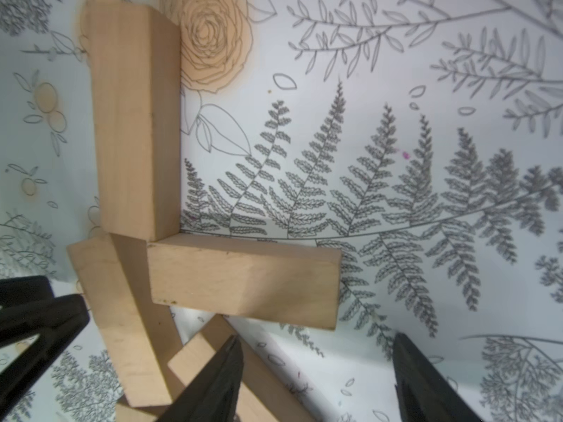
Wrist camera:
forward fingertip travel left to the slanted tan block at (135, 324) ... 0.6 centimetres
Up or down in image to aim the gripper at the marked tan block at (272, 282) ... Up
the slanted tan block at (135, 324) side relative to gripper (left/right) ... Left
lateral gap from the fingertips to the marked tan block at (272, 282) ... Left: 1.6 centimetres
